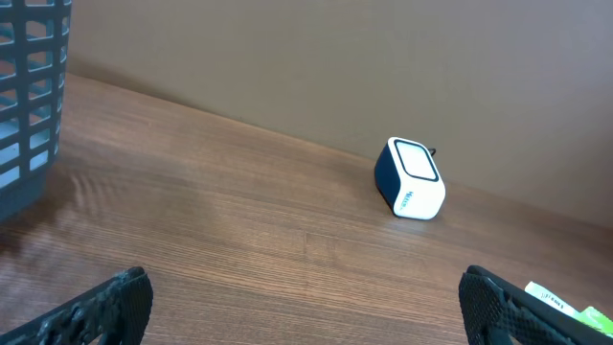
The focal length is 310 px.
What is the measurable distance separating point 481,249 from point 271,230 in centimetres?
34.2

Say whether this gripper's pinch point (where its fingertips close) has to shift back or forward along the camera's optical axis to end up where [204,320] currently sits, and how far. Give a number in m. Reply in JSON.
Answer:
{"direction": "forward", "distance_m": 0.159}

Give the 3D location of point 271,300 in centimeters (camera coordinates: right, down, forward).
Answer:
(-3.4, 11.9, 29.1)

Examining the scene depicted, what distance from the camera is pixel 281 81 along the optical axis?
0.573 metres

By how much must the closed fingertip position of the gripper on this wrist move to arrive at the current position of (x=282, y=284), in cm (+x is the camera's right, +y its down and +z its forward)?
(-2.5, 7.7, 21.6)

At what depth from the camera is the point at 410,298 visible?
1.144 ft

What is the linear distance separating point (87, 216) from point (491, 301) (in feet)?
1.143

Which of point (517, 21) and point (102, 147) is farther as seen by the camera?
point (517, 21)

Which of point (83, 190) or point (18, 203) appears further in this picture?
point (83, 190)

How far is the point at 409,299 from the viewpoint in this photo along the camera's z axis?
1.138 feet

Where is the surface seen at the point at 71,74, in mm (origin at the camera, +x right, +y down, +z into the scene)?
(-423, -177, 550)

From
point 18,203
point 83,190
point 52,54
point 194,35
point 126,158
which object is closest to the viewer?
point 52,54

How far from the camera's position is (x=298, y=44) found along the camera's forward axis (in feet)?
1.773

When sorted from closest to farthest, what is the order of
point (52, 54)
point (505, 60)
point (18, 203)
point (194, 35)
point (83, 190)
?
point (52, 54) → point (18, 203) → point (83, 190) → point (194, 35) → point (505, 60)

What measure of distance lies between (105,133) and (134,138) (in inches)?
1.45

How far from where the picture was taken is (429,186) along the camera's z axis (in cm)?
48.7

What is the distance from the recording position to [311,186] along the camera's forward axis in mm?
488

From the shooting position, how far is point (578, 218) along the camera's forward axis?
2.531 feet

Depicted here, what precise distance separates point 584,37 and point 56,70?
784 millimetres

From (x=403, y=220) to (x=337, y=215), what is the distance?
0.389ft

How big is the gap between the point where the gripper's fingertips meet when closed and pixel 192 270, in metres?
0.231

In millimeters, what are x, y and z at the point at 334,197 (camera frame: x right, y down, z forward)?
(42, 38, 483)

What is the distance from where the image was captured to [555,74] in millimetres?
585

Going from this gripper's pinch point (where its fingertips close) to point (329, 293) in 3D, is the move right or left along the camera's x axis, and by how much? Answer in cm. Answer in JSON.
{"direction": "right", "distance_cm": 2.4}

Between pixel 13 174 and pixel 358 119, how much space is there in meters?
0.511

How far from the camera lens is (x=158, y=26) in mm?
517

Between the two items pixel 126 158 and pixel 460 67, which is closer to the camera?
pixel 126 158
